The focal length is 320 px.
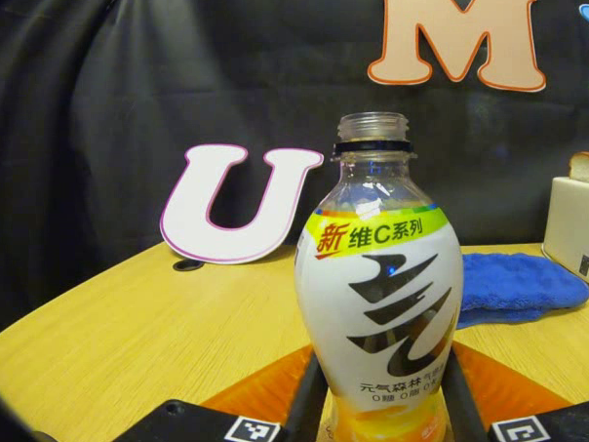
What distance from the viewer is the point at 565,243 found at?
0.30 m

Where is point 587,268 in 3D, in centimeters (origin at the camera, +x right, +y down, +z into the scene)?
(33.6, 7.2, 24.2)

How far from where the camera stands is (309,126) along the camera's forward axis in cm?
52.4

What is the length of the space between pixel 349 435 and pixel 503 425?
89 mm

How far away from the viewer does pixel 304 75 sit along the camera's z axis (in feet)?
1.64

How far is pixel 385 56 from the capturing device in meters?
0.46

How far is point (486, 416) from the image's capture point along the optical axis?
0.07m

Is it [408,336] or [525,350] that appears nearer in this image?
[408,336]

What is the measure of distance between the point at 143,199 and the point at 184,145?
0.504 ft

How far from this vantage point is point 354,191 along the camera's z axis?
0.10 m

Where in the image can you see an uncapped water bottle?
(379,313)

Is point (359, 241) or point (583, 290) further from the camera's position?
point (583, 290)

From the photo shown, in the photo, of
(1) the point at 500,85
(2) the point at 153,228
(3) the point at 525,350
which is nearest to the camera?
(3) the point at 525,350

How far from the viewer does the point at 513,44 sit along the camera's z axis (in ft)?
1.26

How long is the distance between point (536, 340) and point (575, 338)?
0.133ft

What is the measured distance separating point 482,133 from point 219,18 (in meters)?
0.57

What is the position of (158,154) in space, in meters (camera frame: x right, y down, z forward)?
(-0.280, -0.141, 0.571)

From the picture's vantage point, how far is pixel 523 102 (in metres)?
0.41
